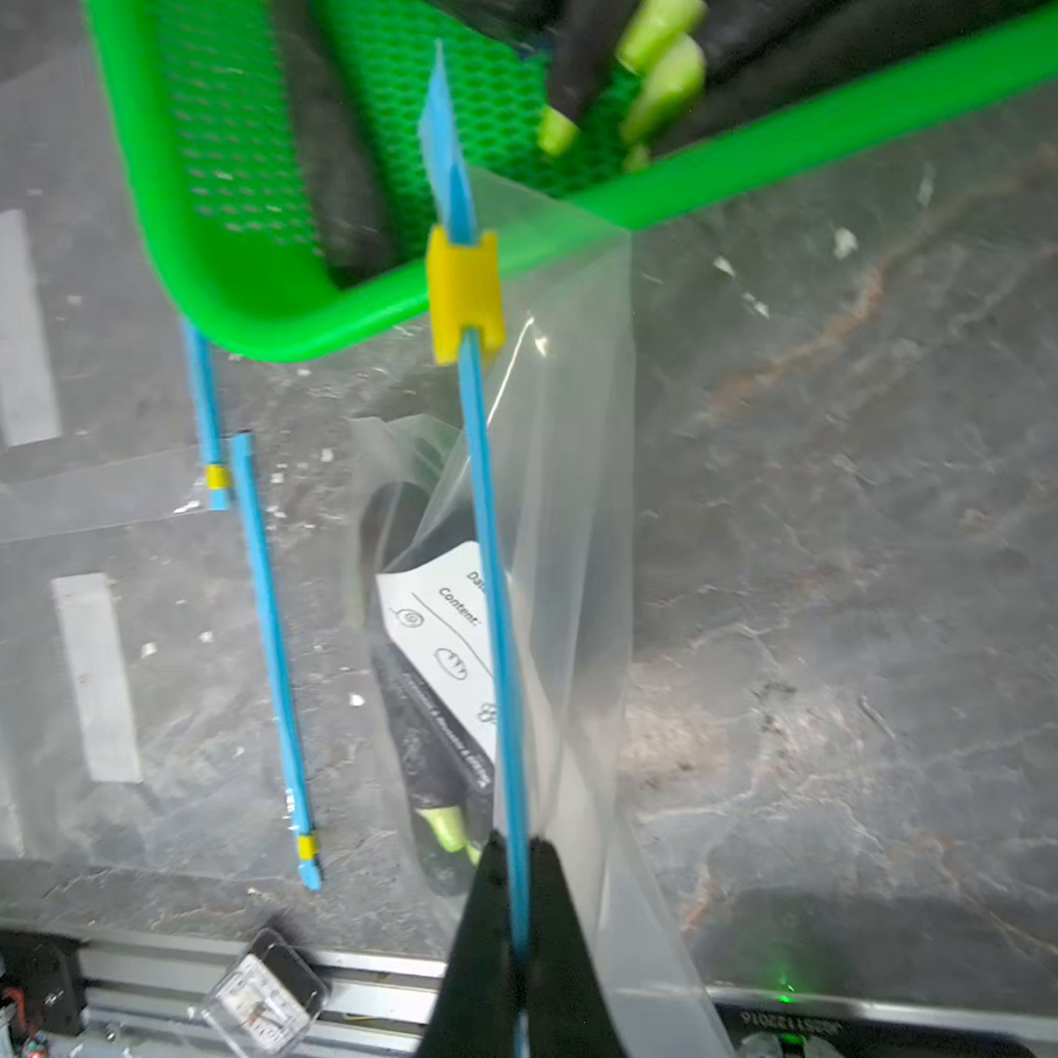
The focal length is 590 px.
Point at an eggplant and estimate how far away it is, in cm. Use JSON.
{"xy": [336, 163], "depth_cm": 27.3}
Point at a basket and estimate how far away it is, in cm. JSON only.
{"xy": [189, 60], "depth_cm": 24.8}
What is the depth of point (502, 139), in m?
0.277
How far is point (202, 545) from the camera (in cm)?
36.8
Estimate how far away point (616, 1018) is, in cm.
6.3
